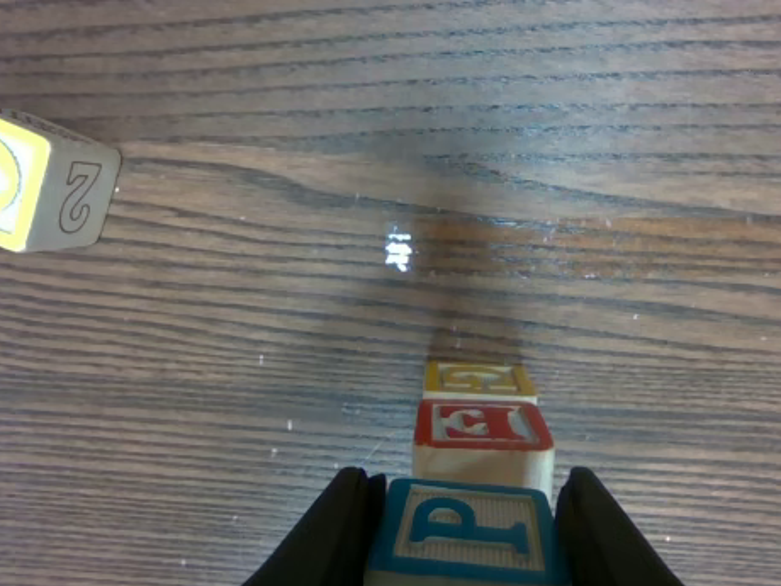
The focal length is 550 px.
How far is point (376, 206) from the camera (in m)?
0.163
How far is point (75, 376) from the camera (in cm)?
17.2
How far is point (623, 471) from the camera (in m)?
0.178
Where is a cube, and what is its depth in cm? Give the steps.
Position in the image: (467, 554)
Edge pixels: (374, 545), (556, 545)
Size in the image = 556 - 374 = 182 px
Real size ≈ 2.7 cm
Distance from the camera = focal length · real size / size in the image = 550 · 2.7 / 182 = 8.2 cm
